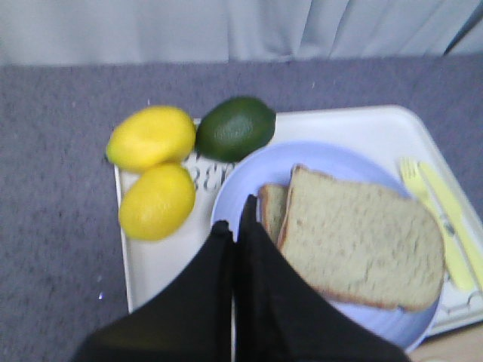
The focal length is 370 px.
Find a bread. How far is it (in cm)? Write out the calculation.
Position in the image: (364, 244)
Opposite edges: (283, 223), (443, 263)
Apparent span = √((443 - 283)² + (263 - 223)²) = 165 px
Real span ≈ 14.2 cm
Distance = focal length · real span / apparent span = 370 · 14.2 / 165 = 31.8 cm
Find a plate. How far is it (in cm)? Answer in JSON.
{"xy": [269, 165], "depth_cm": 40.8}
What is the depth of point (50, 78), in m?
0.410
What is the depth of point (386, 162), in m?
0.451
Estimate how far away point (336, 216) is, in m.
0.328
